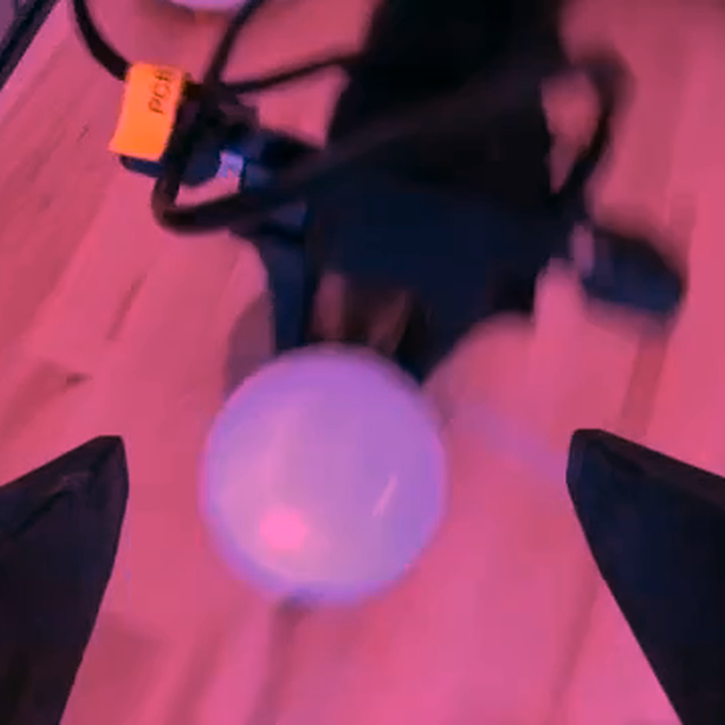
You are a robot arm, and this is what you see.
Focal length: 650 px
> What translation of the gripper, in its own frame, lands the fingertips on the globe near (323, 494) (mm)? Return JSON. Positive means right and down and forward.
{"right_mm": -4, "down_mm": 21, "forward_mm": 27}
